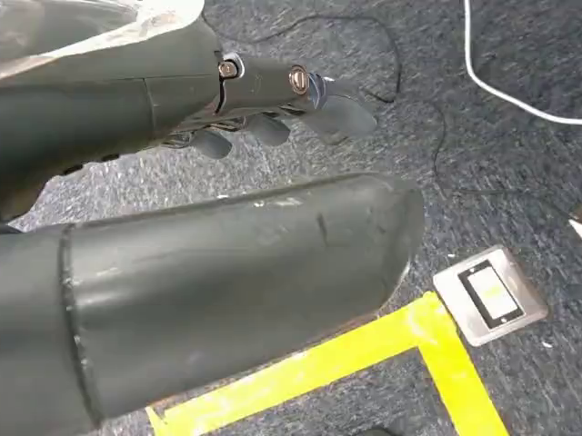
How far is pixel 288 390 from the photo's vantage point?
633mm

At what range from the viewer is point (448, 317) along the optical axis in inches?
23.54

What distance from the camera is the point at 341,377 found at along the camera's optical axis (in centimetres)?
61.8

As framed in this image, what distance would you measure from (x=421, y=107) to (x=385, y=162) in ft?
0.382

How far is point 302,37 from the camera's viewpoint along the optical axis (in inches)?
31.08

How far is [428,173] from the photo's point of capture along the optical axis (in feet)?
2.151

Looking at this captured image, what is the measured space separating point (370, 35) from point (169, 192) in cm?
49.7

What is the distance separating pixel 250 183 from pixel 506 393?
1.725 ft

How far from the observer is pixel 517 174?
24.34 inches

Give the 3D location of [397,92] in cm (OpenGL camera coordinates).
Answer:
(19.1, 22.6, -70.6)

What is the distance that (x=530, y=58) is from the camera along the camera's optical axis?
65.8cm

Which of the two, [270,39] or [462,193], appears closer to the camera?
[462,193]

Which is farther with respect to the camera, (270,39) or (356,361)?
(270,39)

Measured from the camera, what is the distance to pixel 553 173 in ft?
1.985

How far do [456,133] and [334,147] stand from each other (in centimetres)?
20.6

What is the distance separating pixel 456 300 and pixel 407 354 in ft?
0.367

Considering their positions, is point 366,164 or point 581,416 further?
point 366,164

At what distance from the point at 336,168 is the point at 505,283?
0.323 metres

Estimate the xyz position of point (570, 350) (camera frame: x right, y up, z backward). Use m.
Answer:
(0.385, -0.183, -0.545)

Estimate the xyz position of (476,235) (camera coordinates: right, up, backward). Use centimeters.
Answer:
(28.6, -2.8, -61.3)

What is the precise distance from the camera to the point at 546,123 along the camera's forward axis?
2.051 ft
